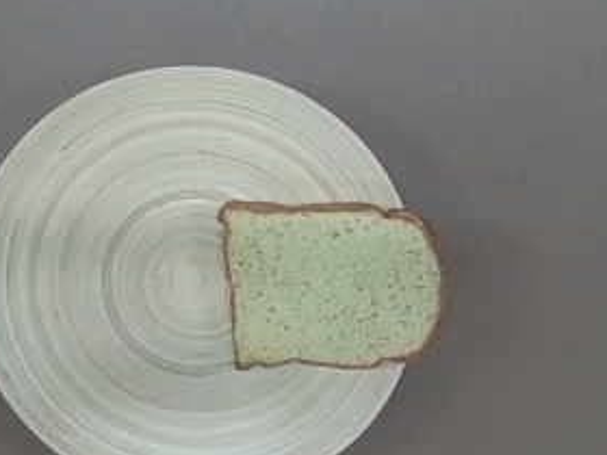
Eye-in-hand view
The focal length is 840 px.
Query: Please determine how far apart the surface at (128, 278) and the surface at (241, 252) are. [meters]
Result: 0.084 m
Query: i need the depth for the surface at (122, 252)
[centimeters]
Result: 57.0 cm
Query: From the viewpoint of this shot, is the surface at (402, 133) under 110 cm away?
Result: yep
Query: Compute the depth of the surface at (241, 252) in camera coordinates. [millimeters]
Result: 557 mm
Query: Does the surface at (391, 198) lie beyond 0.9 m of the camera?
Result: nope
